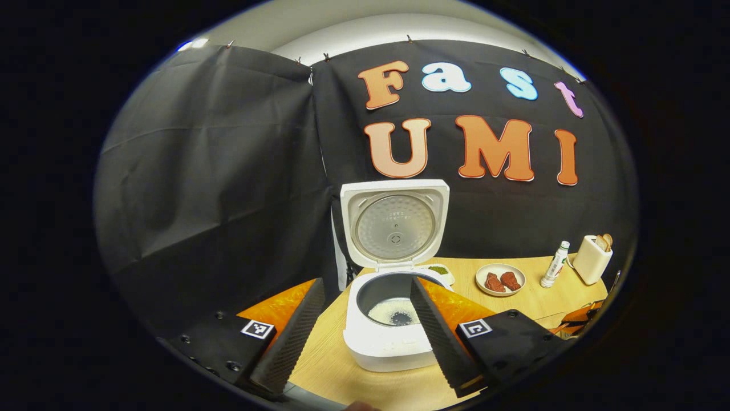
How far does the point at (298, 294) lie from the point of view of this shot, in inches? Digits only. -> 4.4
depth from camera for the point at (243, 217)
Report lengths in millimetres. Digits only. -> 578
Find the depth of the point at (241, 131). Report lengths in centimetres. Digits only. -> 54.4
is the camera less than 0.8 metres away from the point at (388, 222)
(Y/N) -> Y
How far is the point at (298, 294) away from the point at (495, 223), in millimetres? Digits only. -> 818
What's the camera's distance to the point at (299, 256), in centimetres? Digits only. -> 86.3
